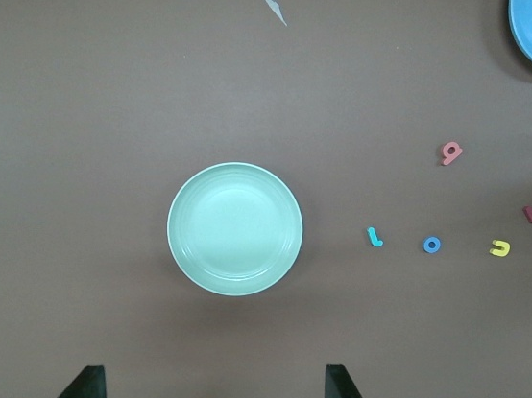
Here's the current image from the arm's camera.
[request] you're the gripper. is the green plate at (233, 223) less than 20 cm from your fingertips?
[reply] Nope
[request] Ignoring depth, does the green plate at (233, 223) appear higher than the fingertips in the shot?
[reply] Yep
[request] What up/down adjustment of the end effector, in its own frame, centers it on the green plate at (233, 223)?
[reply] 4.0 cm up
